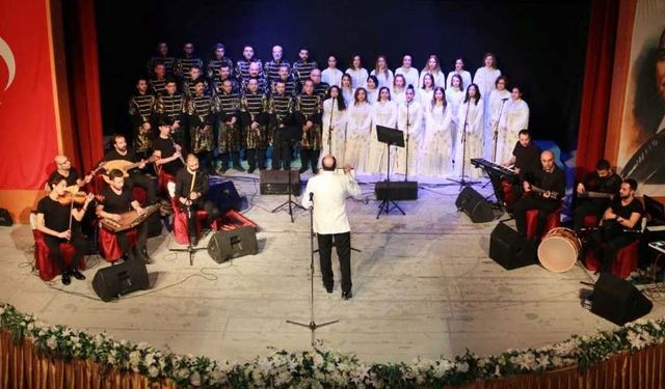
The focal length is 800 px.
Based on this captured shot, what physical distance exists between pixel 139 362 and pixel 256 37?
9506 mm

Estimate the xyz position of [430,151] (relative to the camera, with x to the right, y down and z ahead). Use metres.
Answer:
(1.72, -0.75, 14.05)

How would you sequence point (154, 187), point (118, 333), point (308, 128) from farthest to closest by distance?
point (308, 128), point (154, 187), point (118, 333)

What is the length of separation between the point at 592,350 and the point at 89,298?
18.1 ft

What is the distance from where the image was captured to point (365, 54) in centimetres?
1496

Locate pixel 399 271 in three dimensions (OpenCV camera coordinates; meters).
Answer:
(0.83, 0.95, 9.94)

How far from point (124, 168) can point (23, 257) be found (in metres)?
1.77

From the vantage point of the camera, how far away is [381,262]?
10.2m

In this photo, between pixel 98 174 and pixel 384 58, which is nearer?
pixel 98 174

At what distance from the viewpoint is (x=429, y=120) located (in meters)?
13.8

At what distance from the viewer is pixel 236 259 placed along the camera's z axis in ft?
33.7

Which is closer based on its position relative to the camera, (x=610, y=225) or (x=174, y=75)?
(x=610, y=225)

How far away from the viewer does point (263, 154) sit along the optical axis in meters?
14.2

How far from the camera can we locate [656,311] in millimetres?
8875

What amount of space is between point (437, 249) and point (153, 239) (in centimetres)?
388

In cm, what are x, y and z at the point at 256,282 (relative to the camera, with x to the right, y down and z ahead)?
(-91, 106, 959)

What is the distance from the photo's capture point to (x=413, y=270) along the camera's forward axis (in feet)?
32.7

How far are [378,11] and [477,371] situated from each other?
9.53 meters

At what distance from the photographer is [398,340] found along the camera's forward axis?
8219mm

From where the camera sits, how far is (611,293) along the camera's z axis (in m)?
8.56

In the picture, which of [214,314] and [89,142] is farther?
[89,142]

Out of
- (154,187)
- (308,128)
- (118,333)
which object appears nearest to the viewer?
(118,333)

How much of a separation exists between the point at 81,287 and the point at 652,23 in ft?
26.3
